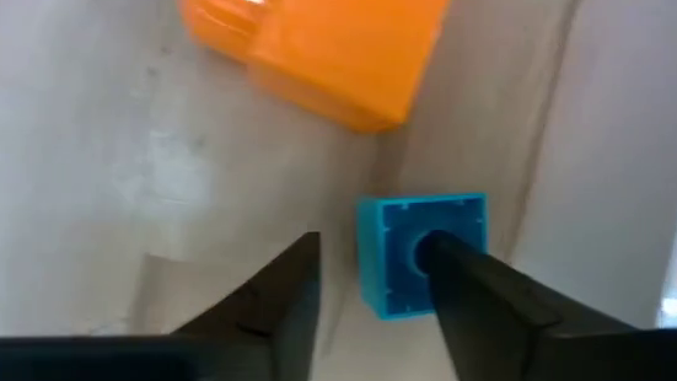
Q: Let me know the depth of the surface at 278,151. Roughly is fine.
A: 11 centimeters
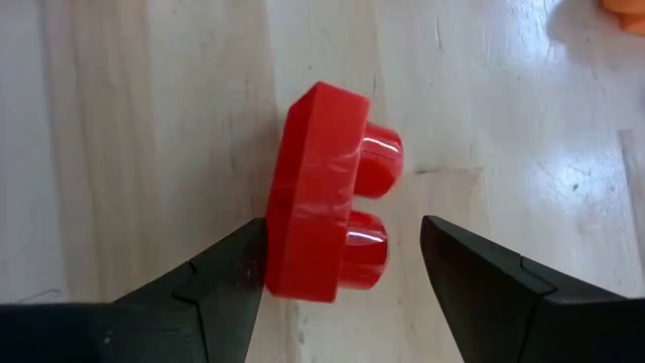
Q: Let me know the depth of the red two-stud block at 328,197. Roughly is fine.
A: 9 centimeters
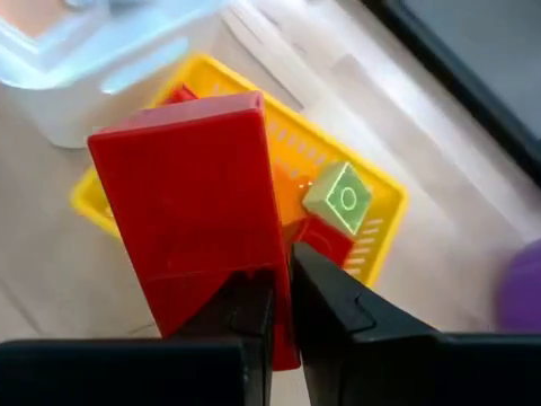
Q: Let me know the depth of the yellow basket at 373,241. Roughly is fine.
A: 22 centimeters
